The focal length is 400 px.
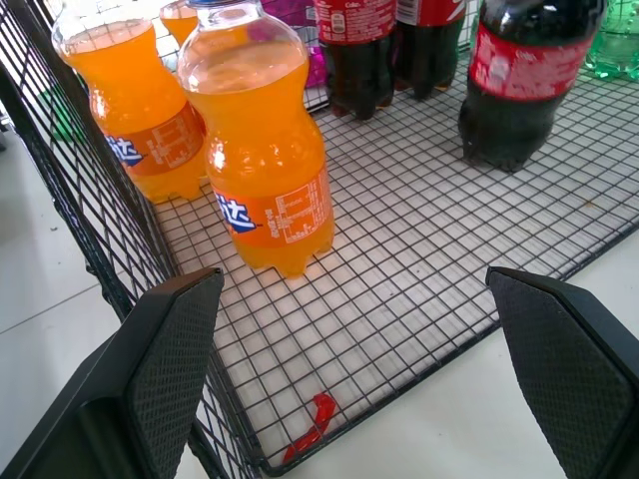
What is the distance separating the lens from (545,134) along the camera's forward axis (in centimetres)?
26.2

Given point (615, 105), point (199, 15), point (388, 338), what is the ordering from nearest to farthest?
point (199, 15)
point (388, 338)
point (615, 105)

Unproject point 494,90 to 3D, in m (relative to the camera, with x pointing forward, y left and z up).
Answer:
(0.243, -0.109, 0.095)

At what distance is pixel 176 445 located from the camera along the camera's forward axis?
0.238ft

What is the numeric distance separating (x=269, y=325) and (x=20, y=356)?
0.493ft

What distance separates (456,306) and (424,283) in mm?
22

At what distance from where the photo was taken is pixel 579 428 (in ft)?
0.221

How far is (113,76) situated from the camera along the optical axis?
23.1 cm

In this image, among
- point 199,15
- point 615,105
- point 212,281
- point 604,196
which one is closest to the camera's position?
point 212,281

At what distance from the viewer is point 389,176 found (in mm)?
298

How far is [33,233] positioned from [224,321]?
198 mm

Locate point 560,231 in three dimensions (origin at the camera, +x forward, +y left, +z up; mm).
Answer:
(238, -148, 7)

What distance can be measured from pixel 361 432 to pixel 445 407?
0.040m

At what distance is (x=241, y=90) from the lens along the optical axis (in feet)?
0.524

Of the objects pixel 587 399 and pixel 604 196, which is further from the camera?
pixel 604 196

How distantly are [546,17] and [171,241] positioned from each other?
265 mm

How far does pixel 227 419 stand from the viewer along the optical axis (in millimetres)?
186

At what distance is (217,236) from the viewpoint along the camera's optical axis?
275 millimetres

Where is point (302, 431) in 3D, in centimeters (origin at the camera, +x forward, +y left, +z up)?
(18.0, 0.8, -8.7)

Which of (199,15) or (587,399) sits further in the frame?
(199,15)

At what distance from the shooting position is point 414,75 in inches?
13.49

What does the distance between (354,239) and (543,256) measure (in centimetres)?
11.2

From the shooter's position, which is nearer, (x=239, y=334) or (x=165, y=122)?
(x=239, y=334)
